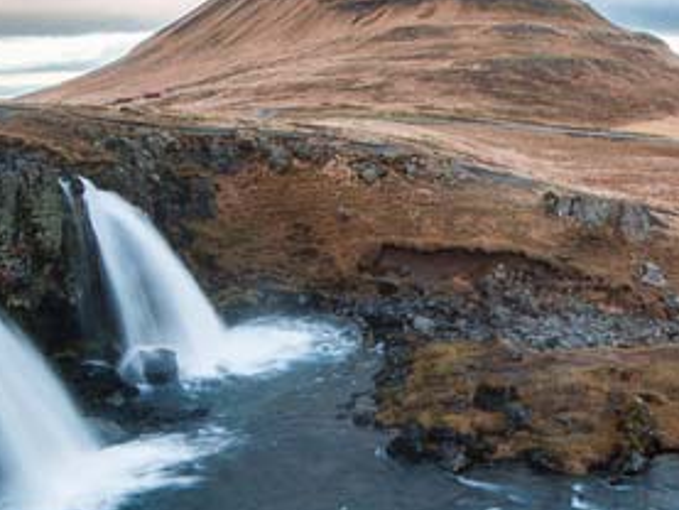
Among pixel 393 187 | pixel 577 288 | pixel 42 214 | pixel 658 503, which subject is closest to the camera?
pixel 658 503

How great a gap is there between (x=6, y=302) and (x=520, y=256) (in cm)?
2771

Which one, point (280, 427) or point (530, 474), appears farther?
point (280, 427)

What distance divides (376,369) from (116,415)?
11.0 metres

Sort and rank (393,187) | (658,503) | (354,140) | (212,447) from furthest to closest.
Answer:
(354,140) → (393,187) → (212,447) → (658,503)

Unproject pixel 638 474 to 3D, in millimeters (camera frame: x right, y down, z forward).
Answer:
(9877, 7247, 28104)

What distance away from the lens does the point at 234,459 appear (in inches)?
1233

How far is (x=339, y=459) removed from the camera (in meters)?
30.7

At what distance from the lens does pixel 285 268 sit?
177 ft

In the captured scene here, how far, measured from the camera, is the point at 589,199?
186 feet

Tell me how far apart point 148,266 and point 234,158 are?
707 inches

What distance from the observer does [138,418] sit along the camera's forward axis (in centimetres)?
3557

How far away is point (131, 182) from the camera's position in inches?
2154

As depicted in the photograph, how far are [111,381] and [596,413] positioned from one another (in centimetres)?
1947

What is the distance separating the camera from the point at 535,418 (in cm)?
3158

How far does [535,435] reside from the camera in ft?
100.0

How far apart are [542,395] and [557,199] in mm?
26425

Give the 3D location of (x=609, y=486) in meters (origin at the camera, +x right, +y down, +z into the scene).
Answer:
(8.65, 7.41, 27.41)

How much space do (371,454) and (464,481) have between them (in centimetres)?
388

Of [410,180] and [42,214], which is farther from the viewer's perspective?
[410,180]

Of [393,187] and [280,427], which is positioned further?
[393,187]

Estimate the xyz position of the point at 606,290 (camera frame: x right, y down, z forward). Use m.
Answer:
(15.48, 2.07, 49.36)

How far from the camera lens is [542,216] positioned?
186ft
